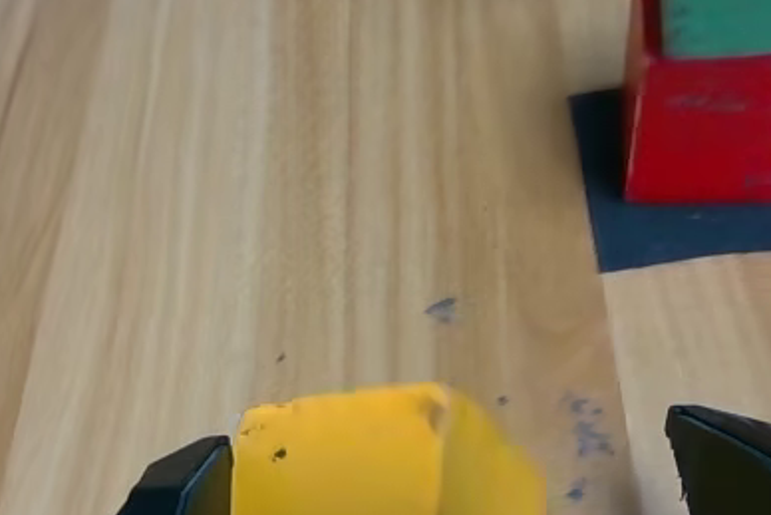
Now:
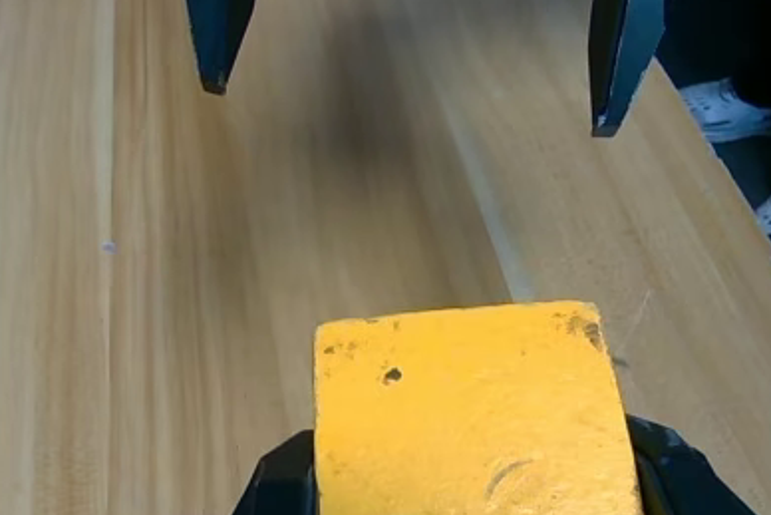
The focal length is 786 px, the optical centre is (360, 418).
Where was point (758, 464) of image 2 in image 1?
out of view
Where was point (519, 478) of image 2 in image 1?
moved
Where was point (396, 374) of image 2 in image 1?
moved
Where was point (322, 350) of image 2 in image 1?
moved
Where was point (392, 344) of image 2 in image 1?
moved
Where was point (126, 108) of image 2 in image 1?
out of view
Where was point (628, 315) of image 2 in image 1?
out of view
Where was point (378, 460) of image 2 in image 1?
moved
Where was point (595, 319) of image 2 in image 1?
moved
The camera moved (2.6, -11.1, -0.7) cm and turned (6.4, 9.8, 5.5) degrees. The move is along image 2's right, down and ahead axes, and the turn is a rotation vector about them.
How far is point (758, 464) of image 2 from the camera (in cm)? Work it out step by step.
Match in image 1: out of view, so can't triangulate
Depth: about 22.6 cm
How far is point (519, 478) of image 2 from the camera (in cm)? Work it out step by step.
Match in image 1: it moved, so can't triangulate
Depth: about 9.7 cm
